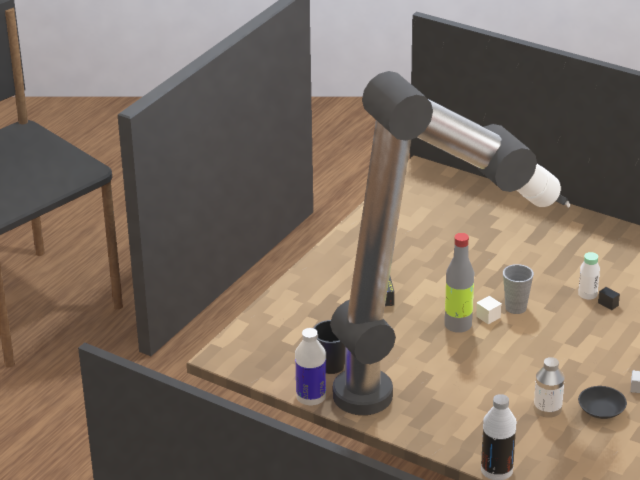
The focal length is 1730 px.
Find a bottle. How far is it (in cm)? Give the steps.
Pixel: (549, 389)
Opposite edges: (535, 386), (563, 388)
Apparent span = sqrt((563 - 535)^2 + (388 - 386)^2) = 28 px
Actual span: about 5.6 cm
Distance = focal length * actual span / apparent span = 1730 * 5.6 / 28 = 346.0 cm
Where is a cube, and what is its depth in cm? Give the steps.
Pixel: (488, 310)
Opposite edges: (488, 296), (488, 323)
Apparent span = 323 - 296 = 27 px
Actual span: about 6.0 cm
Distance = focal length * actual span / apparent span = 1730 * 6.0 / 27 = 384.4 cm
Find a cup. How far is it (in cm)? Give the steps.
Pixel: (517, 287)
Opposite edges: (518, 264), (518, 313)
Apparent span = 313 - 264 = 49 px
Actual span: about 10.7 cm
Distance = focal length * actual span / apparent span = 1730 * 10.7 / 49 = 377.8 cm
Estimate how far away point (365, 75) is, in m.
5.949
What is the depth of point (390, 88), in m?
3.192
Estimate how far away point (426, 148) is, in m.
4.326
